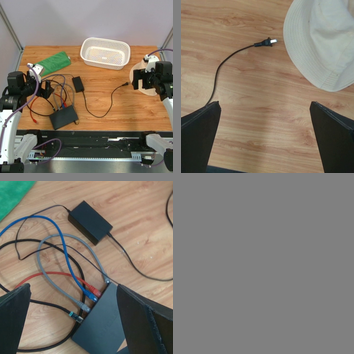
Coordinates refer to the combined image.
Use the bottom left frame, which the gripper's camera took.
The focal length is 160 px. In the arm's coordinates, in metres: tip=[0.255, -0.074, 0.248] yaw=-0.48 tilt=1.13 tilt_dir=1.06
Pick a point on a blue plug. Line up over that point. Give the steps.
Blue plug: pixel (90, 296)
Going straight down, the gripper lands at: (66, 301)
Offset right in the picture ≈ 0.055 m
Offset up in the picture ≈ 0.011 m
Picture right, in the arm's axes = (cos(yaw), sin(yaw)) = (cos(-0.48), sin(-0.48)) = (0.887, -0.462)
Picture up, in the arm's axes = (-sin(yaw), cos(yaw)) = (0.462, 0.887)
Move = offset right × picture right + offset up × picture up = 0.055 × (0.887, -0.462) + 0.011 × (0.462, 0.887) = (0.054, -0.016) m
Target = tip + move = (0.255, -0.074) + (0.054, -0.016) = (0.309, -0.090) m
Distance to move = √(0.054² + (-0.016)²) = 0.056 m
Lined up before the move (within 0.02 m)? 0.056 ≥ 0.02, so no
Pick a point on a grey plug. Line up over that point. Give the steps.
Grey plug: pixel (84, 307)
Going straight down, the gripper lands at: (66, 301)
Offset right in the picture ≈ 0.039 m
Offset up in the picture ≈ -0.015 m
Picture right, in the arm's axes = (cos(yaw), sin(yaw)) = (cos(-0.48), sin(-0.48)) = (0.887, -0.462)
Picture up, in the arm's axes = (-sin(yaw), cos(yaw)) = (0.462, 0.887)
Move = offset right × picture right + offset up × picture up = 0.039 × (0.887, -0.462) + (-0.015) × (0.462, 0.887) = (0.028, -0.031) m
Target = tip + move = (0.255, -0.074) + (0.028, -0.031) = (0.283, -0.105) m
Distance to move = √(0.028² + (-0.031)²) = 0.042 m
Lined up before the move (within 0.02 m)? 0.042 ≥ 0.02, so no
